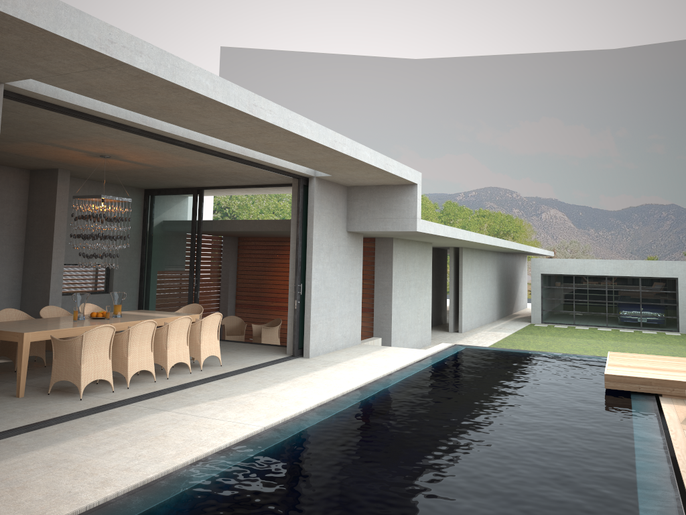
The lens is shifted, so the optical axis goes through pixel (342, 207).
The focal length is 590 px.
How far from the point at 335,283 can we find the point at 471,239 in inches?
212

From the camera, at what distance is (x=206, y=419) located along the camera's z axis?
21.0ft

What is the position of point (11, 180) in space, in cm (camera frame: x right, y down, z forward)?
(-594, -50, 1062)

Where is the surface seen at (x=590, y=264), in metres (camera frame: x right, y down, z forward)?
(10.26, 2.35, 24.54)

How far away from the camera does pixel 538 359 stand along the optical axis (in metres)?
11.2

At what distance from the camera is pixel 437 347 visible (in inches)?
485

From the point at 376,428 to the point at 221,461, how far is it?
5.90 ft

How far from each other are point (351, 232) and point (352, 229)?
282 mm

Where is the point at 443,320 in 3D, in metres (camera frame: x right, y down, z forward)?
(4.02, 4.51, 23.77)

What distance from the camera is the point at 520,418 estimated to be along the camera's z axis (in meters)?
6.77

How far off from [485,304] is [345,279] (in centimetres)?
1365

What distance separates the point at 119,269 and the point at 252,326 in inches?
136

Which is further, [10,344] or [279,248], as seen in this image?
[279,248]

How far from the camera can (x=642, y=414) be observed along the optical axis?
712 cm

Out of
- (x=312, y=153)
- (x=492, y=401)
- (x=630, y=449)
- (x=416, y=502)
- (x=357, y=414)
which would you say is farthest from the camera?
(x=312, y=153)

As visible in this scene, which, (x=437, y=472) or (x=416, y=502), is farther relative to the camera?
(x=437, y=472)

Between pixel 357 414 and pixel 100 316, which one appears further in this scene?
pixel 100 316

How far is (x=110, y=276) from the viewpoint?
12.8 metres

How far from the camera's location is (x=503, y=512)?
419cm

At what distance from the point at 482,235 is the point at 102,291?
1006 centimetres

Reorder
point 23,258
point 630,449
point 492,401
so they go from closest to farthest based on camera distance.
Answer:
point 630,449, point 492,401, point 23,258

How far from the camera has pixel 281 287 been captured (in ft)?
52.8

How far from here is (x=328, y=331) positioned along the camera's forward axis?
1125cm
